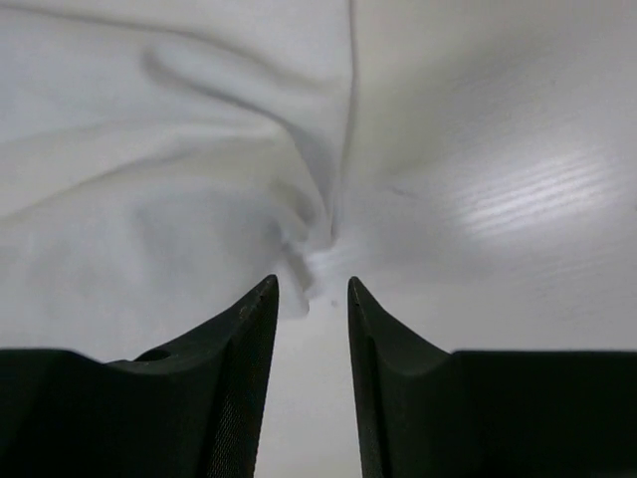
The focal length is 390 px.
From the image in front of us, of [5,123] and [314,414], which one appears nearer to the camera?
[5,123]

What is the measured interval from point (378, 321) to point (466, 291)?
0.12 m

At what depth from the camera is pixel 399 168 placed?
0.606 feet

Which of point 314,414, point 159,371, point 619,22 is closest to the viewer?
point 159,371

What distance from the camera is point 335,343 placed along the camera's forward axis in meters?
0.22

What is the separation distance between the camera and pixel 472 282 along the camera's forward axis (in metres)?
0.21

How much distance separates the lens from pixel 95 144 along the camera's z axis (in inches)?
7.18

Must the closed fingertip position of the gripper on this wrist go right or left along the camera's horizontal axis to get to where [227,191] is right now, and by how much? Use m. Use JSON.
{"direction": "left", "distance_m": 0.041}

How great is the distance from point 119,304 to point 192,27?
150 mm

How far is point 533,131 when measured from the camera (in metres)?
0.18

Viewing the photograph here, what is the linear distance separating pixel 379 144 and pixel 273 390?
15.9 cm

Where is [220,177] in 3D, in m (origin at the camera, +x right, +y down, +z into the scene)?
(-0.049, -0.027, 0.180)

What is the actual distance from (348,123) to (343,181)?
0.088 feet

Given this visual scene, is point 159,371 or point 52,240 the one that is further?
point 52,240

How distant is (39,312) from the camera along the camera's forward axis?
0.722 ft

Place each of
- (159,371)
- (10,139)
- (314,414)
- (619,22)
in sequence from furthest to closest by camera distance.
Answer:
(314,414)
(10,139)
(619,22)
(159,371)

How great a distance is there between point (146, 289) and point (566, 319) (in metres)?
0.23

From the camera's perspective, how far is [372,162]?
0.603ft

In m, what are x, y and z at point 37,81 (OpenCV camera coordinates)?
(-0.126, -0.067, 0.167)

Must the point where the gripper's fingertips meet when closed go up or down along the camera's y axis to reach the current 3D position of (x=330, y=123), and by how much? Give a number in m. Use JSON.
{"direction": "up", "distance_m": 0.070}

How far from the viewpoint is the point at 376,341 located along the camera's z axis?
0.09 metres

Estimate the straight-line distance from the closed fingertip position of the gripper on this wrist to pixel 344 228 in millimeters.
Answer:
55

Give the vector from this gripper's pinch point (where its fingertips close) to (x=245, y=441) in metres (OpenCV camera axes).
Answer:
(-0.015, 0.033, -0.051)

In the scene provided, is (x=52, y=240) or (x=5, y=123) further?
(x=52, y=240)

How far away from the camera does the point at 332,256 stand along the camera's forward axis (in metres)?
0.20

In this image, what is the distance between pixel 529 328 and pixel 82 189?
0.25 metres

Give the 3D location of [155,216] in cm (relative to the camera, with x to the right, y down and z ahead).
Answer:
(-8.4, -1.0, 19.1)
